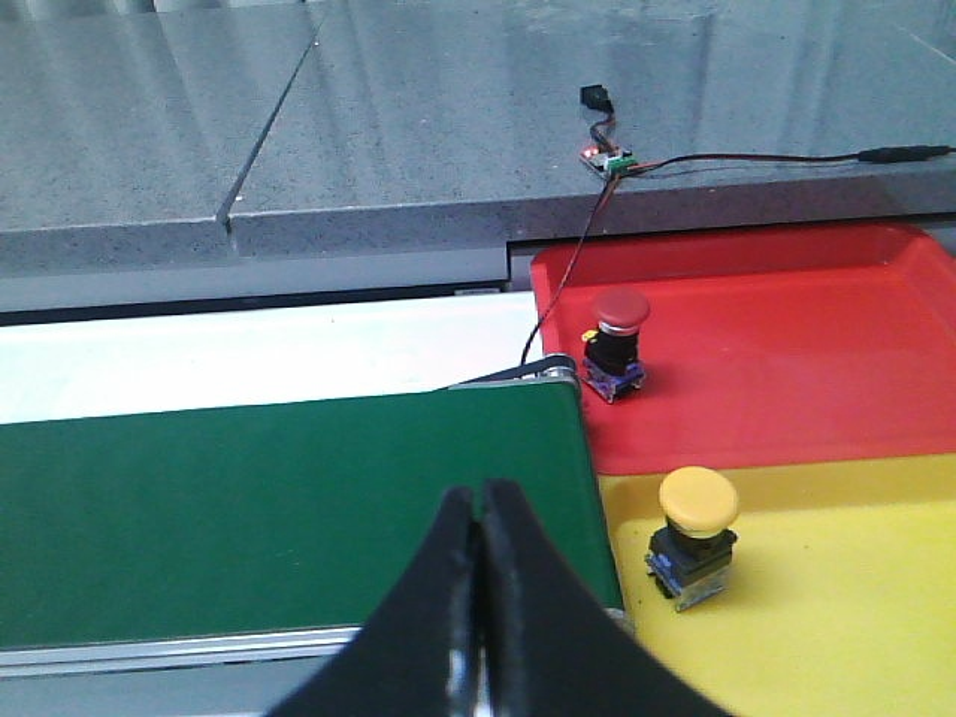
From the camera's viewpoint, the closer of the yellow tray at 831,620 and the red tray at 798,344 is the yellow tray.
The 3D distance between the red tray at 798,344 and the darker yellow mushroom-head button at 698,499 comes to 9.7 in.
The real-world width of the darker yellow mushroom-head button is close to 1.4 in.
